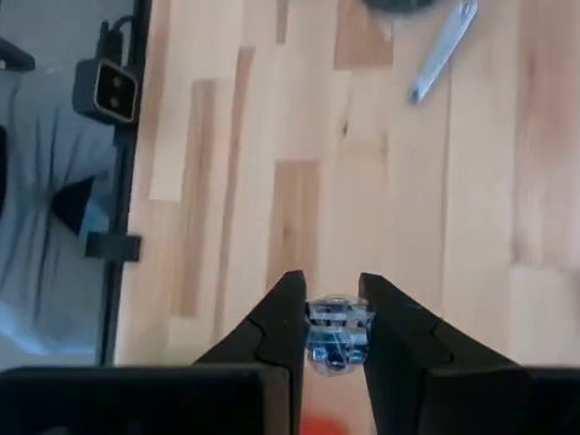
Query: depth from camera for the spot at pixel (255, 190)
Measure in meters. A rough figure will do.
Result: 0.33 meters.
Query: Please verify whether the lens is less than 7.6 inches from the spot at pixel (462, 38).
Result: No
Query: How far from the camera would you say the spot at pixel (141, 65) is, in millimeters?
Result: Approximately 378 millimeters.
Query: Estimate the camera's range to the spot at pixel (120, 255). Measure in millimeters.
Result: The depth is 356 millimeters.
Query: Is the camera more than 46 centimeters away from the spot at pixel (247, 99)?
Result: No
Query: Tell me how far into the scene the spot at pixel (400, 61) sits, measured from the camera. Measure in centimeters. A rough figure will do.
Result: It's about 30 centimeters away.
